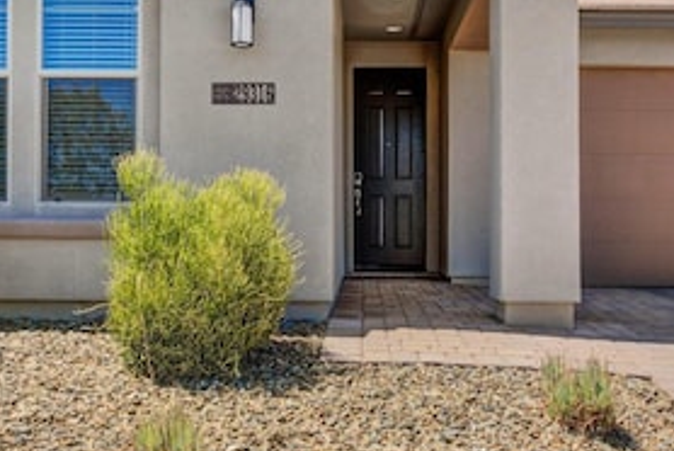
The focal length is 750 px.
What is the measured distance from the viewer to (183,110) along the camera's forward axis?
578cm

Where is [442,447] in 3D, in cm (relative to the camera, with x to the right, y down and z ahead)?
(43, 90, 306)

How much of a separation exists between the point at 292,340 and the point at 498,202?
1.98m

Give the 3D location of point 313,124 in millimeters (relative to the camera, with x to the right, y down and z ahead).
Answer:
(-167, -770, 5762)

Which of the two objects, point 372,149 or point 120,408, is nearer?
point 120,408

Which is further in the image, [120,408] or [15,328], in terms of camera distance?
[15,328]

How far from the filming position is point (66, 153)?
597 cm

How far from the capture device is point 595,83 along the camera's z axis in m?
8.77

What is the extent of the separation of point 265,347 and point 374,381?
0.95 metres

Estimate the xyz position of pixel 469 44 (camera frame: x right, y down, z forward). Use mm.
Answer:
(1528, -2077, 8609)

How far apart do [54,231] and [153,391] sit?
242 cm

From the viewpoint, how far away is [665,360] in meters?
4.71

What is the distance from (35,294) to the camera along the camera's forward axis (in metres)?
5.79

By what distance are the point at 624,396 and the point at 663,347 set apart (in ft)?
5.04

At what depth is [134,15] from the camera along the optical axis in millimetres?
5937

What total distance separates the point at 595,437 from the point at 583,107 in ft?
20.7

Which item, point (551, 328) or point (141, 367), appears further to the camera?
point (551, 328)

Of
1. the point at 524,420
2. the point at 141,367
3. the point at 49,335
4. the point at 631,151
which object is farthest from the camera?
the point at 631,151

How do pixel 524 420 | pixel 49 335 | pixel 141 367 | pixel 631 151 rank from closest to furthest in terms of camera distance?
1. pixel 524 420
2. pixel 141 367
3. pixel 49 335
4. pixel 631 151

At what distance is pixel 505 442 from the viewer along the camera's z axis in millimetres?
3103

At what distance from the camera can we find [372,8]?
26.9 feet

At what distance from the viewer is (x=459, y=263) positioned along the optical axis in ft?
29.0

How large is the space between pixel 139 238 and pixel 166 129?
1.89 meters
